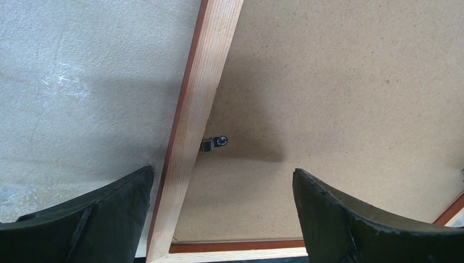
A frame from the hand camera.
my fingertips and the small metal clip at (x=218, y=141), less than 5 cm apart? Yes.
